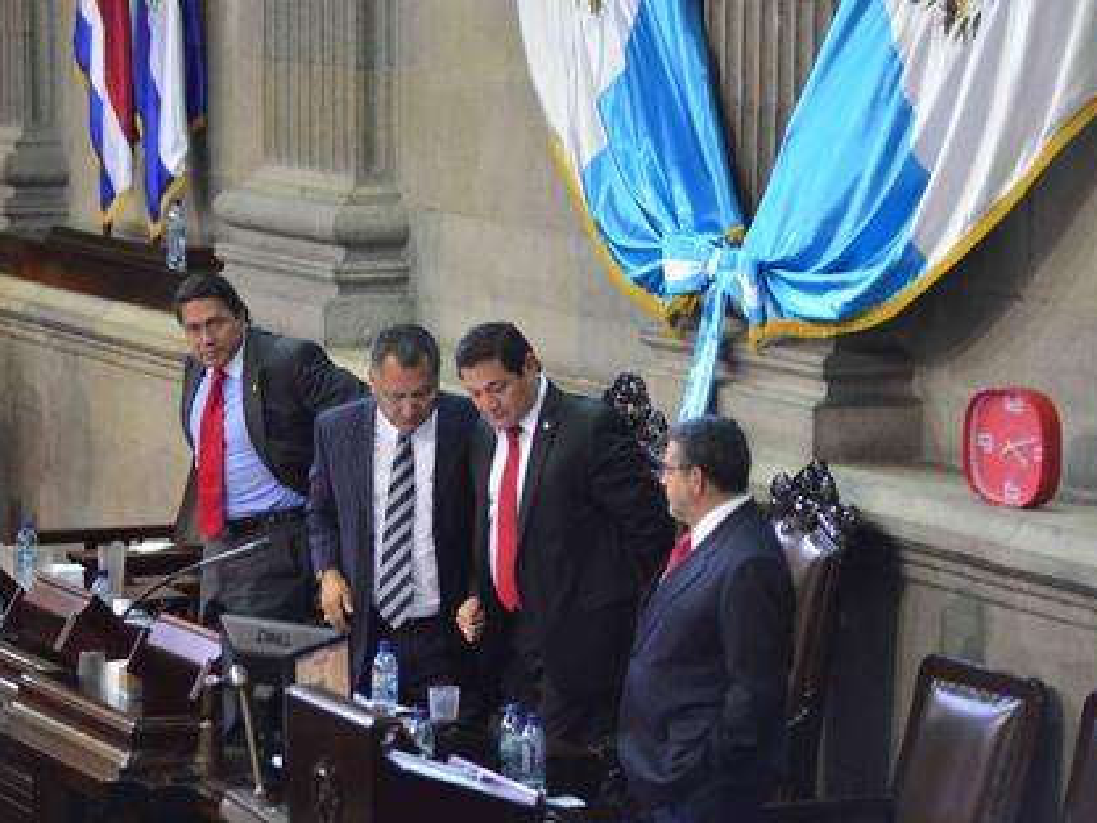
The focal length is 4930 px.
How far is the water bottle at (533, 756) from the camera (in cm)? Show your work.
Edges: (533, 713), (533, 788)
Actual span ≈ 18.5 cm
Span in the image = 788 - 713 = 75 px
Depth = focal length · actual span / span in the image = 4930 · 18.5 / 75 = 1216.1 cm
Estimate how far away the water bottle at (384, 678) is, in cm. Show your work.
Edges: (386, 640), (385, 707)
Actual span ≈ 17.5 cm
Span in the image = √((386 - 385)² + (707 - 640)²) = 67 px
Depth = focal length · actual span / span in the image = 4930 · 17.5 / 67 = 1287.7 cm
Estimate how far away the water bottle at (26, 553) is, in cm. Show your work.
Edges: (28, 519), (25, 587)
Actual span ≈ 20.2 cm
Span in the image = √((28 - 25)² + (587 - 519)²) = 68 px
Depth = focal length · actual span / span in the image = 4930 · 20.2 / 68 = 1464.5 cm
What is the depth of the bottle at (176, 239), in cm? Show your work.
Edges: (176, 198), (176, 271)
Actual span ≈ 25.9 cm
Span in the image = 271 - 198 = 73 px
Depth = focal length · actual span / span in the image = 4930 · 25.9 / 73 = 1749.1 cm
